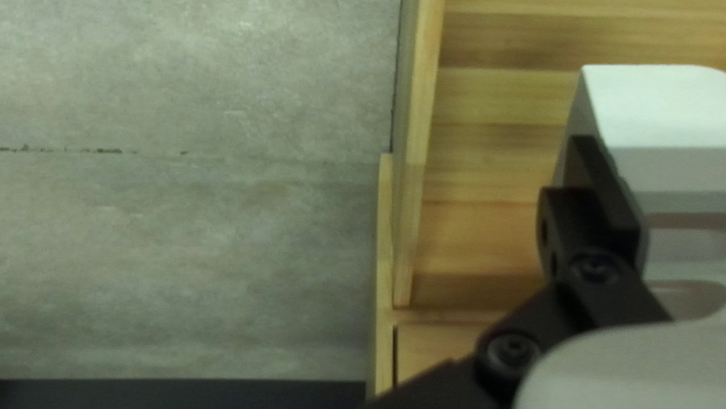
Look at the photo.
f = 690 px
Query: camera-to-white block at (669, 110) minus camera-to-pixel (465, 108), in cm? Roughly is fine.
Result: I'd say -12 centimetres.
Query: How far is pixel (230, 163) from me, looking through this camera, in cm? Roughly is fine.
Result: Looks like 33 centimetres.
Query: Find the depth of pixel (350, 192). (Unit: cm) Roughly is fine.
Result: I'd estimate 35 centimetres.
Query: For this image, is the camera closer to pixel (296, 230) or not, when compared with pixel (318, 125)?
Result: nope
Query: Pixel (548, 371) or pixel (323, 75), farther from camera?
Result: I'd go with pixel (323, 75).
